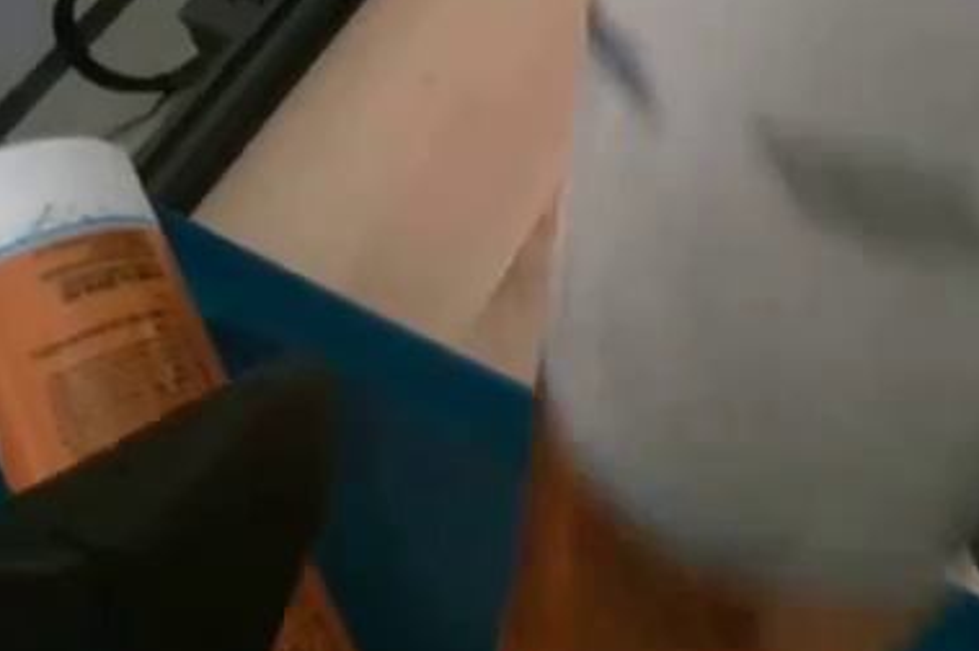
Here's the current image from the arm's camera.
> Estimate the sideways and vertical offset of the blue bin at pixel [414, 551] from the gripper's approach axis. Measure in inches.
Shift 1.8 inches left and 4.4 inches down.
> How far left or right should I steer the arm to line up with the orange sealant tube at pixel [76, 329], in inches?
Looks like 3.2 inches left.
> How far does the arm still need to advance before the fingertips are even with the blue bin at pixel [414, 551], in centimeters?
It's 8.8 centimeters.
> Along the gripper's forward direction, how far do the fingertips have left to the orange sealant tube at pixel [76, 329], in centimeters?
1.6 centimeters or so.
